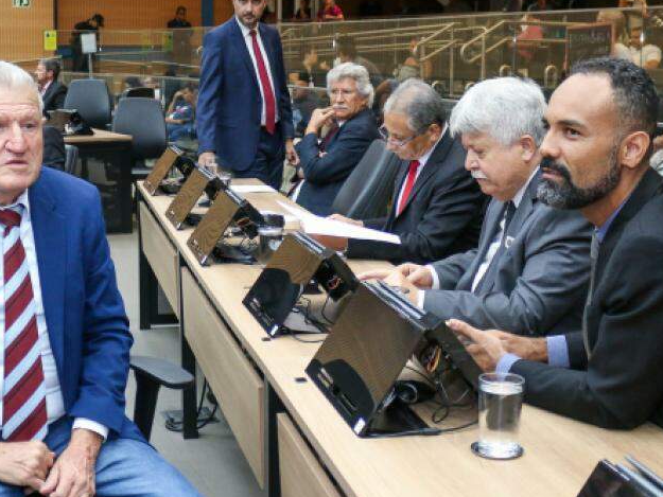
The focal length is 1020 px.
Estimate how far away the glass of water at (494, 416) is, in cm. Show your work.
Opposite edges: (499, 372), (498, 460)
Real span: about 15.2 cm
Span in pixels = sqrt((499 - 498)^2 + (460 - 372)^2) = 88 px
Depth = focal length * real span / span in pixels = 1020 * 15.2 / 88 = 176.2 cm
